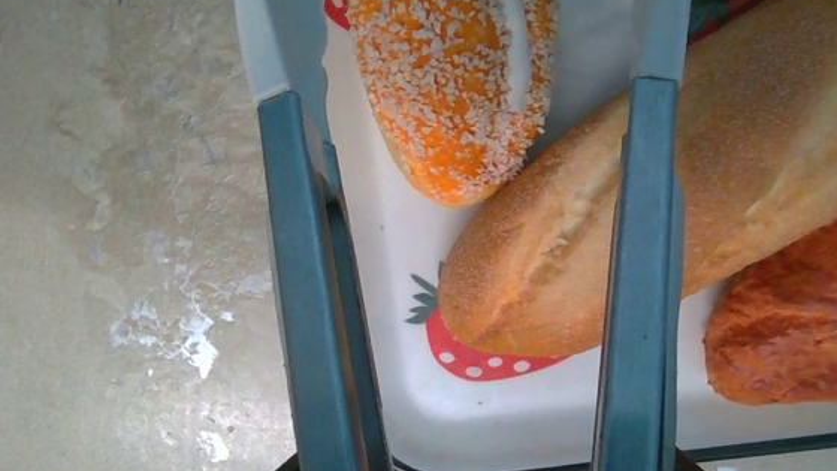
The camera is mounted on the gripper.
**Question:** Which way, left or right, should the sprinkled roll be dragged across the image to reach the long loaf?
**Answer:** right

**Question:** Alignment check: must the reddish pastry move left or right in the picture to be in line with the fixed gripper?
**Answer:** left

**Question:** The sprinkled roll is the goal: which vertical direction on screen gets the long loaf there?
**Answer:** up

